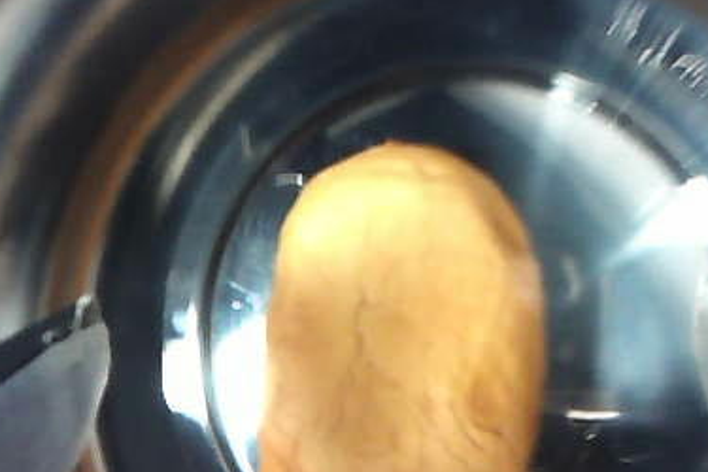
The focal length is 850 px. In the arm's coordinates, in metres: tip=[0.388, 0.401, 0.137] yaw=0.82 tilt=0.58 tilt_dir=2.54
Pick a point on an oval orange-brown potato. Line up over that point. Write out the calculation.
Oval orange-brown potato: pixel (397, 359)
Spot straight below the gripper: (407, 322)
Gap right in the picture ≈ 0.000 m
Gap up in the picture ≈ -0.006 m
Picture right, in the arm's axes = (cos(yaw), sin(yaw)) = (cos(0.82), sin(0.82)) = (0.682, 0.731)
Picture up, in the arm's axes = (-sin(yaw), cos(yaw)) = (-0.731, 0.682)
Move = gap right × picture right + gap up × picture up = 0.000 × (0.682, 0.731) + (-0.006) × (-0.731, 0.682) = (0.004, -0.004) m
New position = tip + move = (0.388, 0.401) + (0.004, -0.004) = (0.392, 0.397) m
Length of the move = √(0.004² + (-0.004)²) = 0.006 m
Lined up before the move (within 0.02 m)? 0.006 < 0.02, so yes
